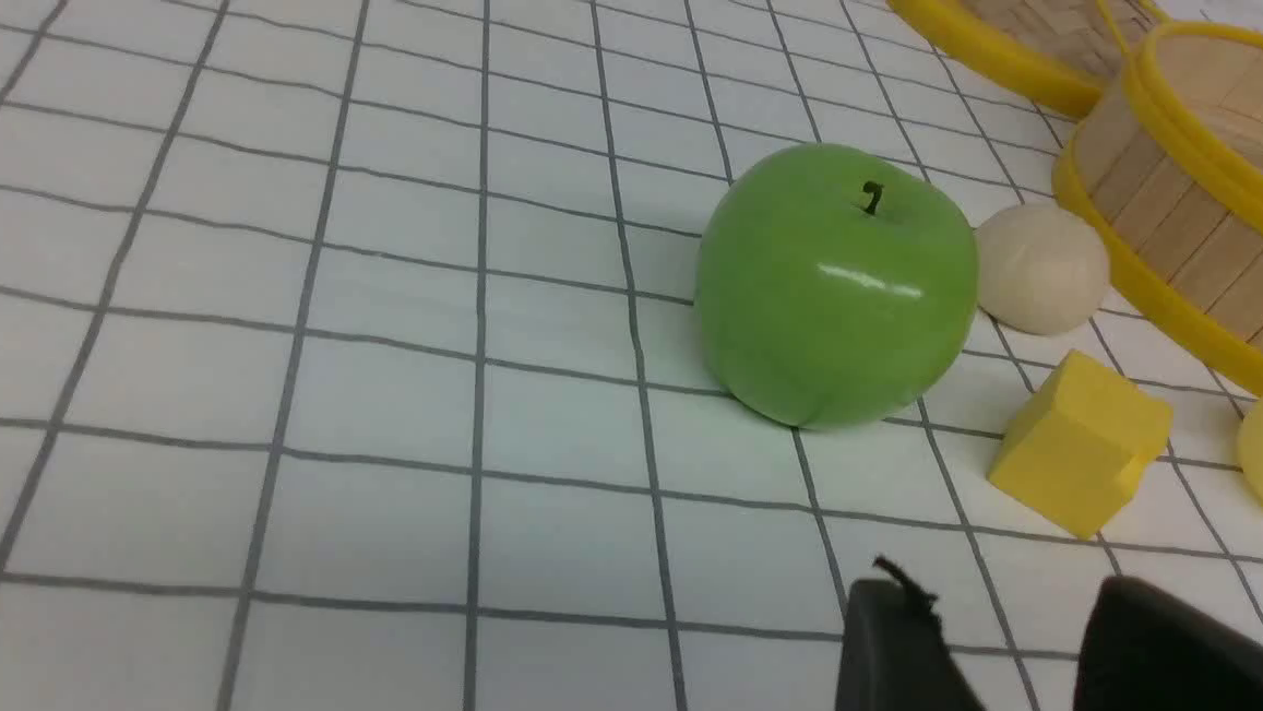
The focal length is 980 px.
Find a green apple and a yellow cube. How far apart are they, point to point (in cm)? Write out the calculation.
Green apple: pixel (837, 285), depth ≈ 24.2 cm
Yellow cube: pixel (1077, 441), depth ≈ 27.9 cm
Difference across the image ≈ 8.5 cm
Depth difference = 27.9 − 24.2 = 3.7 cm
Distance = √(difference across the image² + depth difference²) = √(8.5² + 3.7²) = 9.3 cm
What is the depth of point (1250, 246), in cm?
36.4
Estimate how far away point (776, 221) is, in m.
0.25
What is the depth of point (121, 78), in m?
0.30
